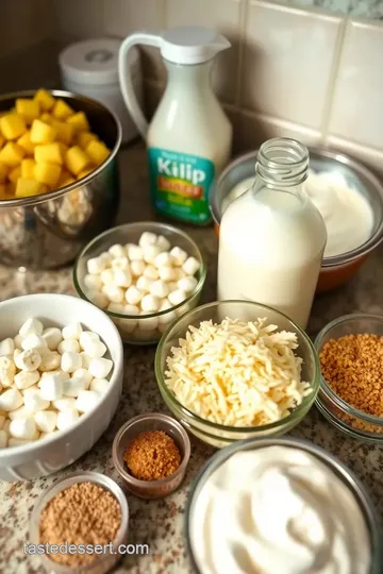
* **the glass bowl of shredded coconut at 236,371_width:** 13 cm
* **the glass bowl of shredded coconut at 236,371 → the small glass bowl of brown sugar at 151,455 length:** 9 cm
* **the small glass bowl of brown sugar at 151,455 est. width:** 6 cm
